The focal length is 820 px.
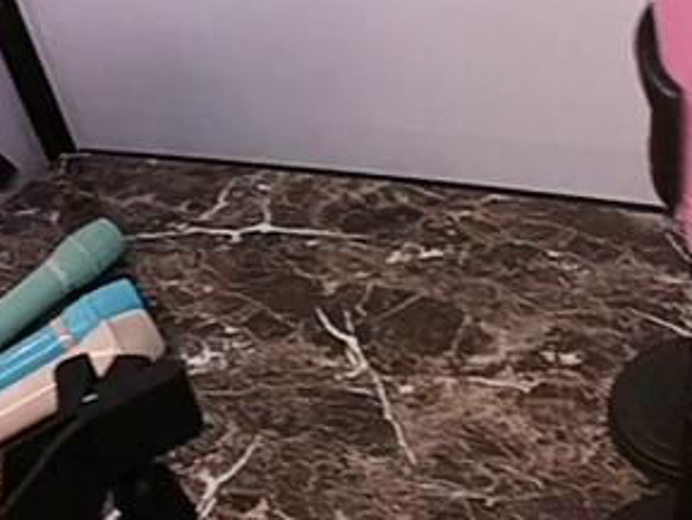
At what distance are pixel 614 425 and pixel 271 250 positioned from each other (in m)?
0.334

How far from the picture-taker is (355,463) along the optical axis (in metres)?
0.491

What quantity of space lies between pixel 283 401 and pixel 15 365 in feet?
0.700

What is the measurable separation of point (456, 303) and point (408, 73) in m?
0.217

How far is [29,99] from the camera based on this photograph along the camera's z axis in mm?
932

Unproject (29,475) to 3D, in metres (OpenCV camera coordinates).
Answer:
(-0.089, 0.060, 0.214)

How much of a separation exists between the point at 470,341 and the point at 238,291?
20.1 centimetres

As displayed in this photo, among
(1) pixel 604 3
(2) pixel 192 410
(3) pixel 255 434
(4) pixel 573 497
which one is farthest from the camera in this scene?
(1) pixel 604 3

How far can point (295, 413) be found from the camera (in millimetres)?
535

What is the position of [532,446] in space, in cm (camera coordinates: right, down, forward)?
(11.0, 11.1, 47.1)

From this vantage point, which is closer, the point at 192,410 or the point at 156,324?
the point at 192,410

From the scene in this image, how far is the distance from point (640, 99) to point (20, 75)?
2.300 feet

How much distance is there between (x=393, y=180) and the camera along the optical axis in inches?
30.34

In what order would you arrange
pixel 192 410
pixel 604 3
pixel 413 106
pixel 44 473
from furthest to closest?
pixel 413 106, pixel 604 3, pixel 192 410, pixel 44 473

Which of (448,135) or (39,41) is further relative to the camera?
(39,41)

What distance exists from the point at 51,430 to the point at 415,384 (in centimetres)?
33.1

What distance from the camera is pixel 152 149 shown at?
3.010 feet

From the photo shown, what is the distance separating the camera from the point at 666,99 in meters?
0.156

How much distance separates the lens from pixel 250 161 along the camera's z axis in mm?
849

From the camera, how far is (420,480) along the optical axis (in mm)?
471

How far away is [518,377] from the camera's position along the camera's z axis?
1.695 feet

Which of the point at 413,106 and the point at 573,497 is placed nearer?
the point at 573,497

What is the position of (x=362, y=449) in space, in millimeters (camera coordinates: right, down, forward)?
(10, 117, 501)
